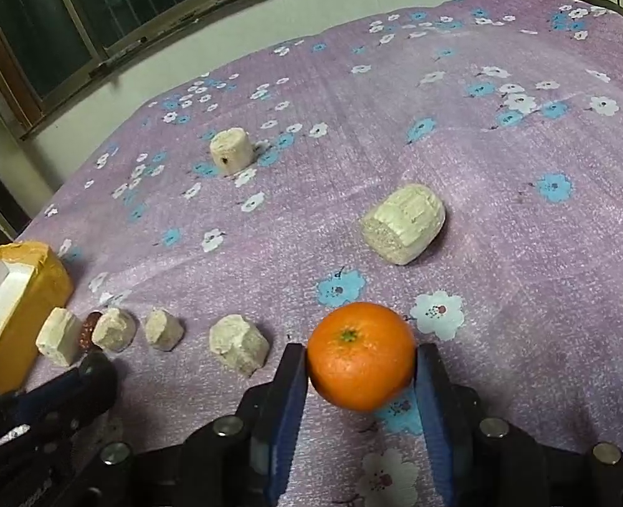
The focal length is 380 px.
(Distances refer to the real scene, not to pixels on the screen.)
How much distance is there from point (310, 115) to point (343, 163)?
0.341 feet

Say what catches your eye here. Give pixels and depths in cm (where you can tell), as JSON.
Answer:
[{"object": "orange", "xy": [363, 355], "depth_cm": 9.8}, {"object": "box", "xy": [23, 304]}]

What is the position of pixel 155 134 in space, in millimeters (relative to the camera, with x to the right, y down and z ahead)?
(-216, -160, 476)

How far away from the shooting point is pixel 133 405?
175 millimetres

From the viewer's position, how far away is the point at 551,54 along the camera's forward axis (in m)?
0.256

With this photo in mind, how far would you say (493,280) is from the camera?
141mm

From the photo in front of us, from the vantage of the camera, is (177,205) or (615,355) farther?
(177,205)

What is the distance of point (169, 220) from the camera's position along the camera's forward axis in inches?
11.42

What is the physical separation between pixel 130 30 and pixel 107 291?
5.461 feet

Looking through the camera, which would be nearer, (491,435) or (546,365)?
(491,435)

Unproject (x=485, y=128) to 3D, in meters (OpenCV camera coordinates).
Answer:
(0.103, -0.077, 0.205)

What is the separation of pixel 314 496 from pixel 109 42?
1873 mm

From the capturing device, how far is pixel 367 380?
97 mm

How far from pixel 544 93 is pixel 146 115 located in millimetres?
558

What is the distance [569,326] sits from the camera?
11.1 cm

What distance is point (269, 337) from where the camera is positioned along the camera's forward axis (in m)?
0.173

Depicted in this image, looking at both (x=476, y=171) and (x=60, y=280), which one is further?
(x=60, y=280)

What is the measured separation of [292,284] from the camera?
19.0 cm
